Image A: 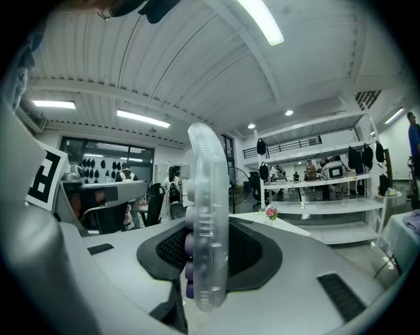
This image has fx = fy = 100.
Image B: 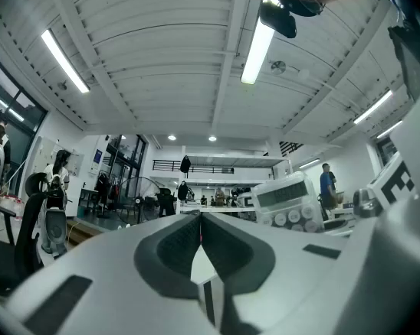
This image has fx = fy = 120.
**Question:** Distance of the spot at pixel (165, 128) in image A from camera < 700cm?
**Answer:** yes

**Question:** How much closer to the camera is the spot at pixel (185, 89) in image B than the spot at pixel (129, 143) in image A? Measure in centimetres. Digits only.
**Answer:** 123

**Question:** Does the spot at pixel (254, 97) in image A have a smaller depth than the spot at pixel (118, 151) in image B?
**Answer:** yes

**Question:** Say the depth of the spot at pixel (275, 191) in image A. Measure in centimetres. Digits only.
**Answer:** 214

